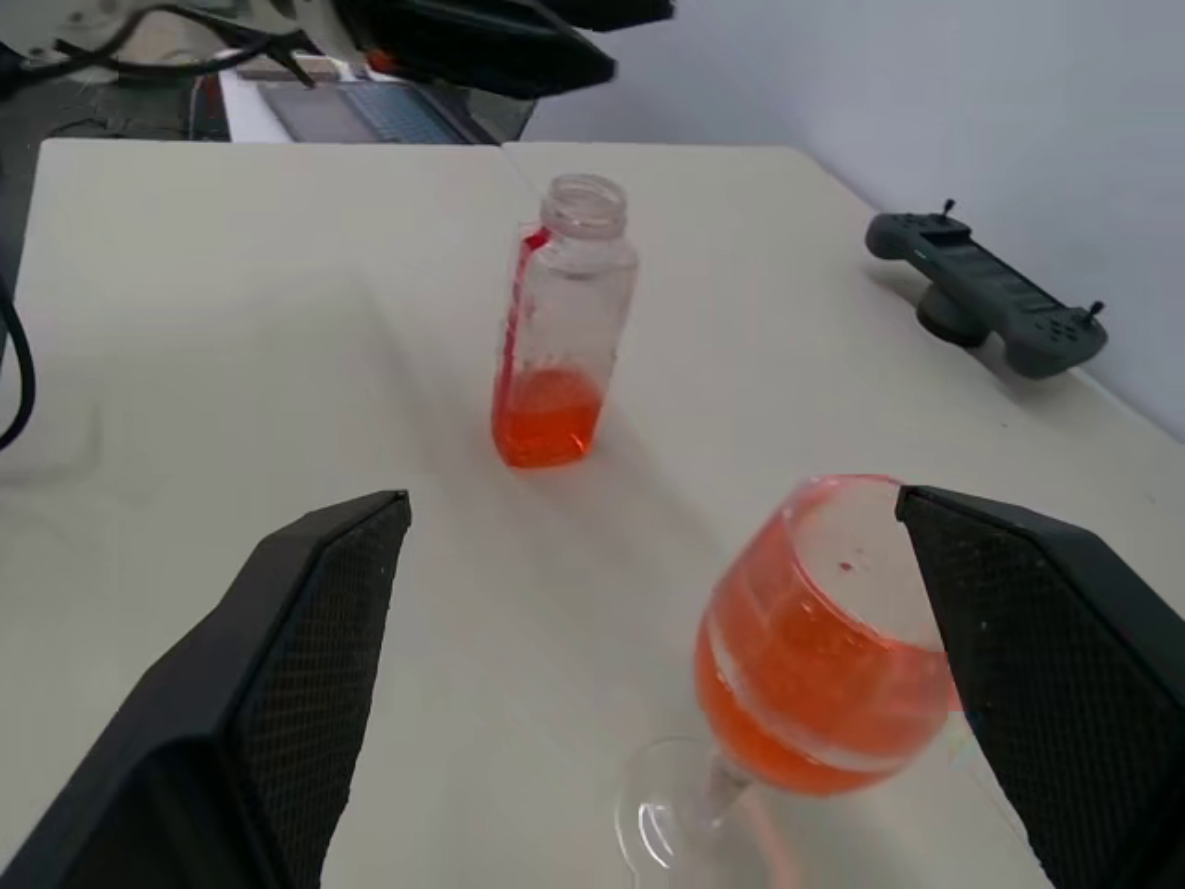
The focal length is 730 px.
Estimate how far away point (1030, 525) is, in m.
0.079
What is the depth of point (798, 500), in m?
0.185
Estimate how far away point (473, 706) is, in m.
0.297
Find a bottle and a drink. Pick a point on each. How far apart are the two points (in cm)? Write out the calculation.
Bottle: at (554, 341), depth: about 34.6 cm
Drink: at (815, 675), depth: about 16.7 cm
Offset across the image: about 12.1 cm
Depth offset = 34.6 - 16.7 = 17.9 cm
Distance = sqrt(offset across the image^2 + depth offset^2) = sqrt(12.1^2 + 17.9^2) = 21.6 cm
